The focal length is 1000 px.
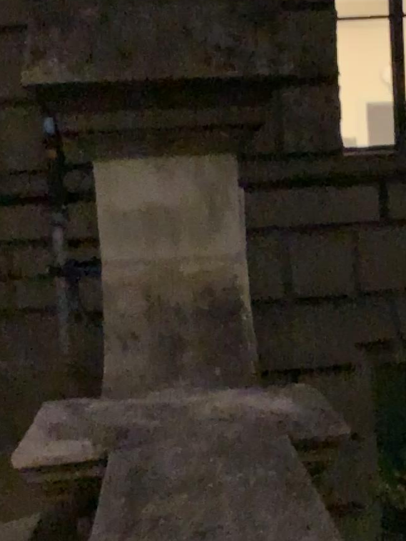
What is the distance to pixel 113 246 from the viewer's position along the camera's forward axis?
2838 millimetres

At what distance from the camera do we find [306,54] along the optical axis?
2768mm

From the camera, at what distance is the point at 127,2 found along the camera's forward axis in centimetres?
302

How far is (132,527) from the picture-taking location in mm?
1416

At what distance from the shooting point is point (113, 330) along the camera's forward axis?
273cm

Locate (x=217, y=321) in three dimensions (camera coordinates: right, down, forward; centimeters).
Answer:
(4, 14, 272)

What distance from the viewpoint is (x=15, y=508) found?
236 cm

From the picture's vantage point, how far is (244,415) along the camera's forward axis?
197cm

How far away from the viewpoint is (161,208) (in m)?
2.85

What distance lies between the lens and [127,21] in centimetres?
290

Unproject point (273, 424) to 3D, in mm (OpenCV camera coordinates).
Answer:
(134, 294, 1899)

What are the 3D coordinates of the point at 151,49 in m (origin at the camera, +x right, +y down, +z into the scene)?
(-0.14, -0.61, 2.80)
